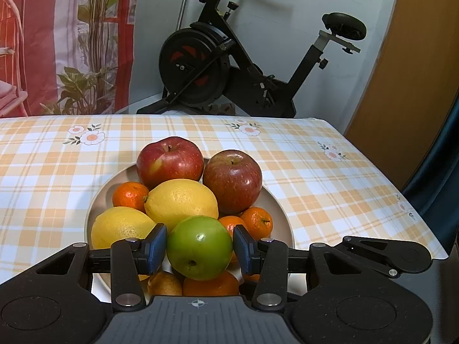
> The orange at (225, 284) stays put while the exercise bike at (197, 72) is moved to it. Is that move closer to the camera or farther from the camera?
Closer
> left or right: which way should the yellow checked cloth at (24, 180) move to be centred horizontally in the shot?
Right
> If the gripper fingers can only open to 5.8 cm, is the green apple at (199, 246) too wide to fit between them? (yes/no)
No
